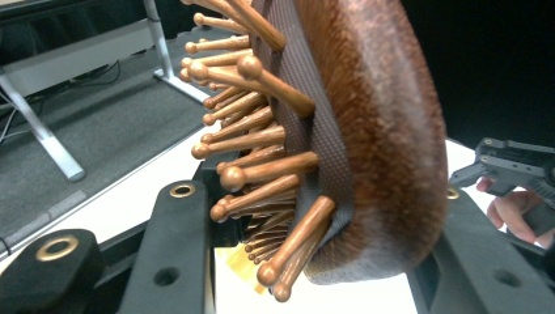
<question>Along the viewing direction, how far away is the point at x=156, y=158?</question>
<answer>0.5 m</answer>
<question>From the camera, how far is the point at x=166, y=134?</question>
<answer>1.5 m</answer>
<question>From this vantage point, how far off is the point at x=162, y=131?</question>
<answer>1.5 m</answer>
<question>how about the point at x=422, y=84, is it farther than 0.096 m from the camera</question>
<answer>nope</answer>
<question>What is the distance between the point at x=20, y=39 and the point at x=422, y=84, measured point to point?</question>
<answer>1.8 m</answer>
